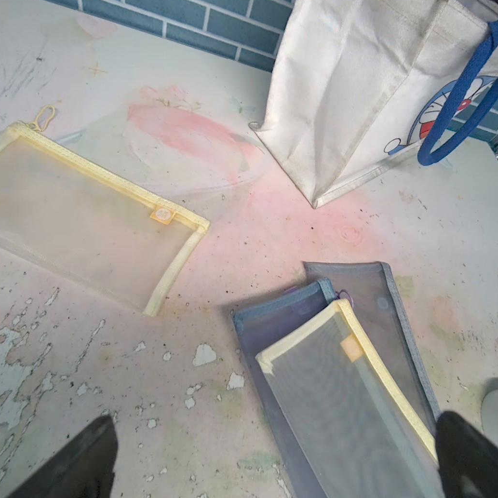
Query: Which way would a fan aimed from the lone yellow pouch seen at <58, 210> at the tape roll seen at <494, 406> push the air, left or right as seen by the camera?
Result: right
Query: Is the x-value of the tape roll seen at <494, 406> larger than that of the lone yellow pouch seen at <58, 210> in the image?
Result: yes
